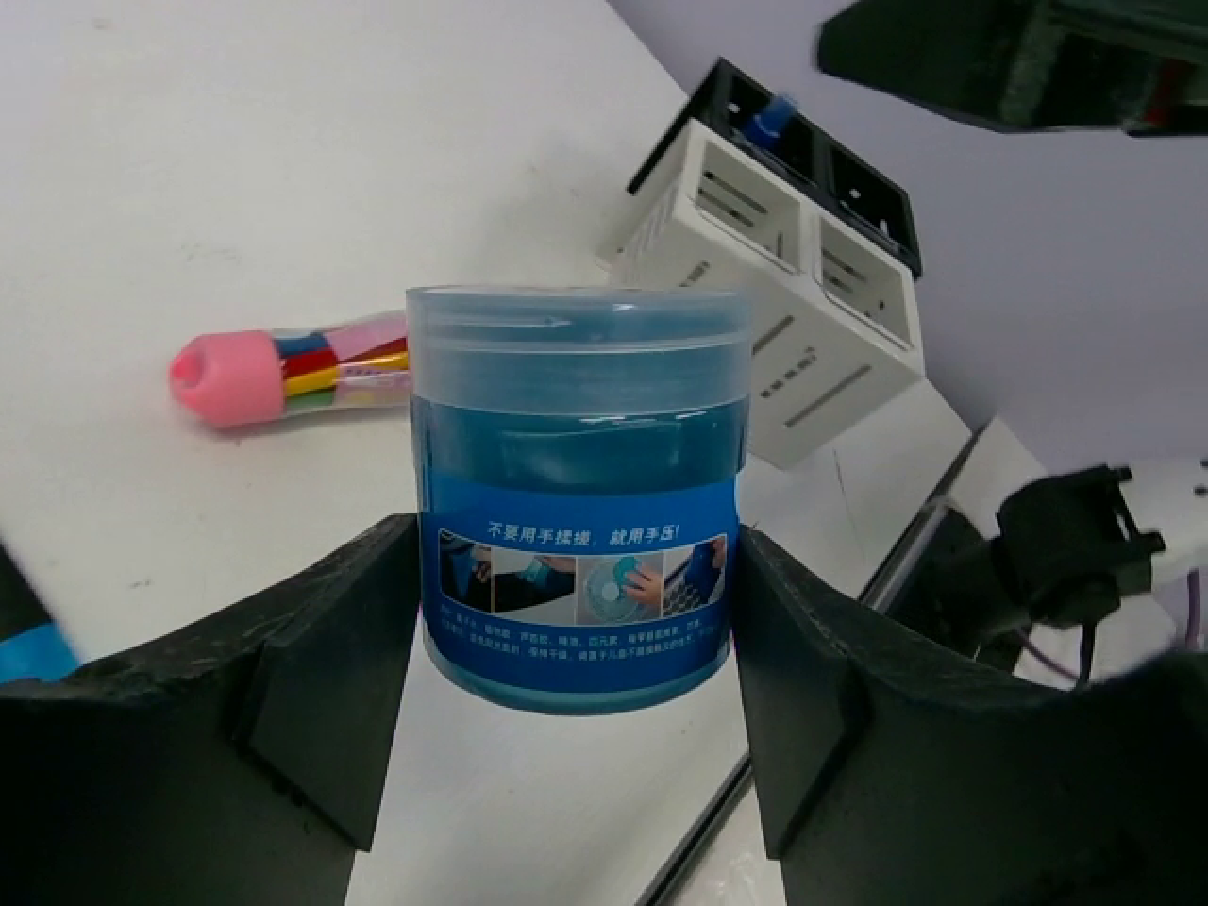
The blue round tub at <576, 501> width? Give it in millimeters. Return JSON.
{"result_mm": 56}
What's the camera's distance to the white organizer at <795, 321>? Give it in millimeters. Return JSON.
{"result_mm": 434}
